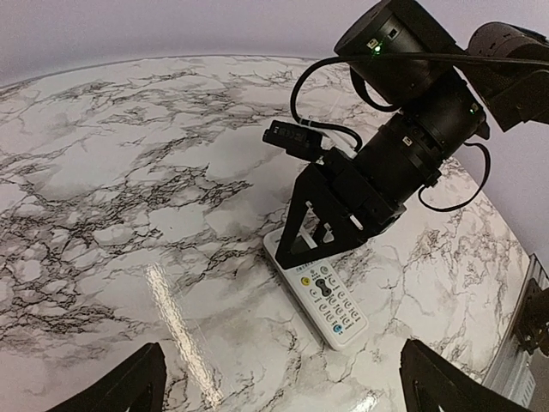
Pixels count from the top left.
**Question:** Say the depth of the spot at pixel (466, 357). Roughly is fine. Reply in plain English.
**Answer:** From the viewpoint of this photo, the spot at pixel (466, 357) is 293mm away.

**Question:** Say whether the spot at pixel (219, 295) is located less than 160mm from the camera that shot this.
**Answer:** no

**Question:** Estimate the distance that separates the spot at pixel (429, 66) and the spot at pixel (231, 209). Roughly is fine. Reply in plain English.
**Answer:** Measured in 3D, the distance from the spot at pixel (429, 66) to the spot at pixel (231, 209) is 233mm.

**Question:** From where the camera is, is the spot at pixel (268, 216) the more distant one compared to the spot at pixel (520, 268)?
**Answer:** no

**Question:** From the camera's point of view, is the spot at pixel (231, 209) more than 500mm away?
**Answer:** no

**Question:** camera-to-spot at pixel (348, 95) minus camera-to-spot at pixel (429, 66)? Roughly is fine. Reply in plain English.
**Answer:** The spot at pixel (348, 95) is farther from the camera than the spot at pixel (429, 66) by 427mm.

